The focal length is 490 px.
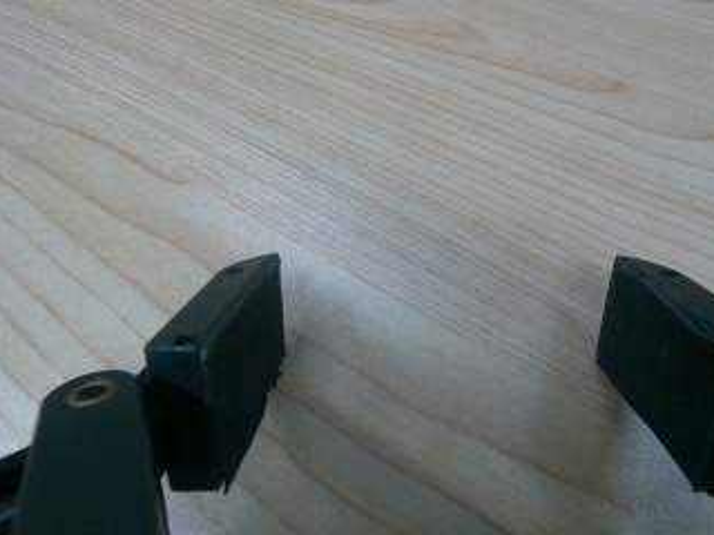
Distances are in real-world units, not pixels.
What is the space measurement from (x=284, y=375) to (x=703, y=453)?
0.251ft

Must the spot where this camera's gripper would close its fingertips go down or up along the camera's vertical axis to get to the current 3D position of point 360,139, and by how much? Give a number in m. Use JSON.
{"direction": "up", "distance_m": 0.042}

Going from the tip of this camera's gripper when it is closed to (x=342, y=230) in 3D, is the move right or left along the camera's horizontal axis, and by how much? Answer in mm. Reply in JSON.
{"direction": "left", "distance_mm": 21}

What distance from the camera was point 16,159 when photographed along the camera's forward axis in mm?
142

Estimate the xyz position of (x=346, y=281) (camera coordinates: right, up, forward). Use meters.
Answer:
(-0.002, -0.003, 0.115)

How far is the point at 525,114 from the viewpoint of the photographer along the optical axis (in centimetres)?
13.6

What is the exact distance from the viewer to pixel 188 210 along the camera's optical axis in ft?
0.42

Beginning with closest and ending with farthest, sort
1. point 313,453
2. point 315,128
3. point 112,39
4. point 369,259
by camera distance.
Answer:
point 313,453, point 369,259, point 315,128, point 112,39

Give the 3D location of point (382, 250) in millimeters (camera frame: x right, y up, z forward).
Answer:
(6, 4, 119)

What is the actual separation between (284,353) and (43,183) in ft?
0.28

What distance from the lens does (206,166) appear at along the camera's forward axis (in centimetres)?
13.6

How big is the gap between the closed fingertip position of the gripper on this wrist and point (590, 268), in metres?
0.04

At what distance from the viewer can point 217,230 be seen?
12.5 cm

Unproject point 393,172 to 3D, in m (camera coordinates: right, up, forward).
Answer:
(0.010, 0.025, 0.130)

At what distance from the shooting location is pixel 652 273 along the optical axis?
0.249ft

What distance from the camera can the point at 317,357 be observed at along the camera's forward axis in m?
0.11

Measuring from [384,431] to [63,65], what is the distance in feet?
0.50

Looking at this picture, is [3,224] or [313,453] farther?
[3,224]

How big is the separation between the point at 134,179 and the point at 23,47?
0.07 m

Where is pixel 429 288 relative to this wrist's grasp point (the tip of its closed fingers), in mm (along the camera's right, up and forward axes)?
(0, 1, 2)

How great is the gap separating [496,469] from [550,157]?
0.269ft

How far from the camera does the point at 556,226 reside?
11.8 centimetres

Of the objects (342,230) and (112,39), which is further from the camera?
(112,39)

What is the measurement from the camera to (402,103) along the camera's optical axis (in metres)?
0.14

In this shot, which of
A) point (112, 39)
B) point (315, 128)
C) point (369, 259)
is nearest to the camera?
point (369, 259)

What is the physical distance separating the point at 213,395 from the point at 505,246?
7.9 centimetres

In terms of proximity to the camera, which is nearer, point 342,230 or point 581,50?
point 342,230
